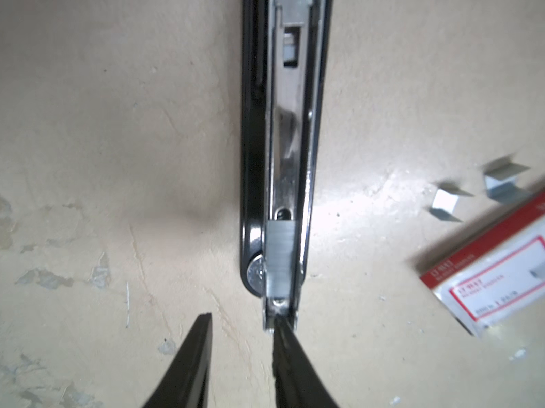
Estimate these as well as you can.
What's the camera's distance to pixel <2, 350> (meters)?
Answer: Approx. 0.155 m
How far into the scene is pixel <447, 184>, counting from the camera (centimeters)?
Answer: Approx. 12.2 cm
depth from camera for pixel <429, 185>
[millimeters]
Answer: Approx. 121 mm
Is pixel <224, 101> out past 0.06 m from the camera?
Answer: Yes
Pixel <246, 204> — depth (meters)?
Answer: Approx. 0.113 m
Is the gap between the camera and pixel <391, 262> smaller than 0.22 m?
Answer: Yes
